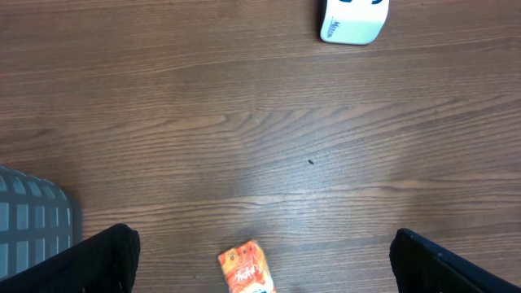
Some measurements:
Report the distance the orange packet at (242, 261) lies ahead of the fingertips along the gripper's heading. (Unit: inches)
6.2 in or so.
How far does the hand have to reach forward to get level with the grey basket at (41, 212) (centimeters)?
Something like 13.4 cm.
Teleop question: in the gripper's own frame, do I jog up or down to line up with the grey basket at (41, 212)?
To aim directly at the grey basket at (41, 212), the end effector must shift, in its own frame, down.
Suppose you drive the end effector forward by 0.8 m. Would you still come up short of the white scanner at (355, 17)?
no
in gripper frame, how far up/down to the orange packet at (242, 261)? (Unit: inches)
The gripper should go 7.7 in down.
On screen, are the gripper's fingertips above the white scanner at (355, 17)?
No.
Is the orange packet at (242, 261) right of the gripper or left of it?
left
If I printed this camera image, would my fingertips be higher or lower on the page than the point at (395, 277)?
The fingertips are higher in the camera image.
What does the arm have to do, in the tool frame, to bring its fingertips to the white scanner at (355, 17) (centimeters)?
It's 13.5 cm right, 7.4 cm up and 35.5 cm forward in the gripper's frame.
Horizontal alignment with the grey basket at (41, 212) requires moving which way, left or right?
Confirmed: left.
